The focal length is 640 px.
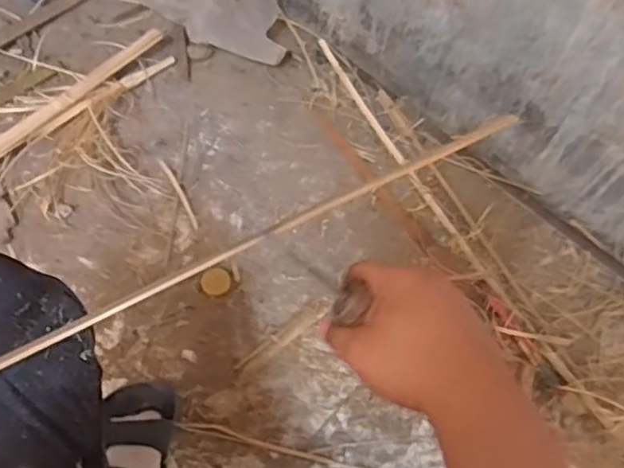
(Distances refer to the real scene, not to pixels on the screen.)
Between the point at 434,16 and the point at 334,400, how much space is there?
1.727 feet

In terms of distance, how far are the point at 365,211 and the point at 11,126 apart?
1.745 ft

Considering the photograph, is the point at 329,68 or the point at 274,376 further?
the point at 329,68

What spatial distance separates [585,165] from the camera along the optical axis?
0.87 meters

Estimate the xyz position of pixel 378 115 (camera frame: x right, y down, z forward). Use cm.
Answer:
(10.3, -18.6, 100.9)

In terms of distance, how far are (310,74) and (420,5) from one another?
225 millimetres

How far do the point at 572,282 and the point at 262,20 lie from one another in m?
0.60

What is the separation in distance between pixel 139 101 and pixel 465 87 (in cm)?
48.4

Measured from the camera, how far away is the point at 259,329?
0.83 m

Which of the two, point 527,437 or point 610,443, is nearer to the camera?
point 527,437

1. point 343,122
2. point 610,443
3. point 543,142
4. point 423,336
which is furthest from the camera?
point 343,122

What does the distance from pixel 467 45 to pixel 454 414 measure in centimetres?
63.7

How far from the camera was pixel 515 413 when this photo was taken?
34.3 cm

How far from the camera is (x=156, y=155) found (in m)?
0.93

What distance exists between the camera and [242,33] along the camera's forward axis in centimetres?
99.3

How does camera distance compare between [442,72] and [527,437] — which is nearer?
[527,437]

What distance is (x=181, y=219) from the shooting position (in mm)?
887

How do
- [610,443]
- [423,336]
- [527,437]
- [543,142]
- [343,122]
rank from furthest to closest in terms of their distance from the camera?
[343,122] > [543,142] > [610,443] > [423,336] > [527,437]

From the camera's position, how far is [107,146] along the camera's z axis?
2.992 ft

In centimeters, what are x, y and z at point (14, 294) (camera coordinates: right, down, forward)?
(-19.8, 4.0, 41.6)

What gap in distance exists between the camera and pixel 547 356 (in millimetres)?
840

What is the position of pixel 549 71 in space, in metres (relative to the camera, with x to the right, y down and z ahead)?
(0.293, -0.201, 0.809)

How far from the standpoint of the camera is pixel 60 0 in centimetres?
103.5
